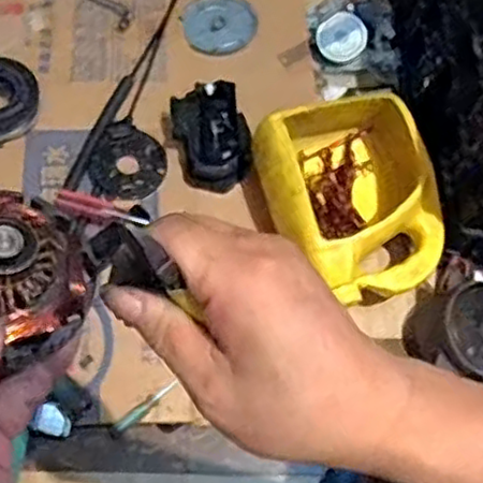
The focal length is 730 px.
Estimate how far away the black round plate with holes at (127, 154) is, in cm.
88.2
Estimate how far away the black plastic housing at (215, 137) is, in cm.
87.9
